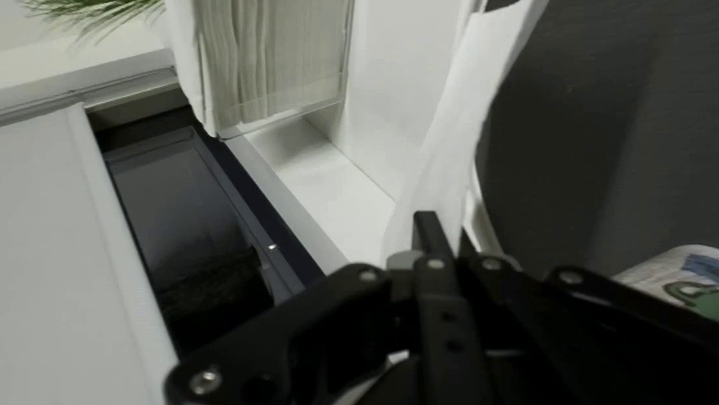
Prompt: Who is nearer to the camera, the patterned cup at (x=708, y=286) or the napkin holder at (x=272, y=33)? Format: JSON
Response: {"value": "patterned cup"}

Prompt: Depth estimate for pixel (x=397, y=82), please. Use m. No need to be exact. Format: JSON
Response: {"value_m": 0.49}

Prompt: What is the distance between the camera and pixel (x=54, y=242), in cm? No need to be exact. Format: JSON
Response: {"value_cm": 69}

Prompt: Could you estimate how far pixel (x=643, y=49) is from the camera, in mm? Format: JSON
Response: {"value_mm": 254}

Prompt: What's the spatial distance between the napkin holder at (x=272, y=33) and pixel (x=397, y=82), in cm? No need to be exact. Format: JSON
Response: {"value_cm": 14}

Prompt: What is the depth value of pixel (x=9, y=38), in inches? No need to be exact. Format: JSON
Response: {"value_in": 43}

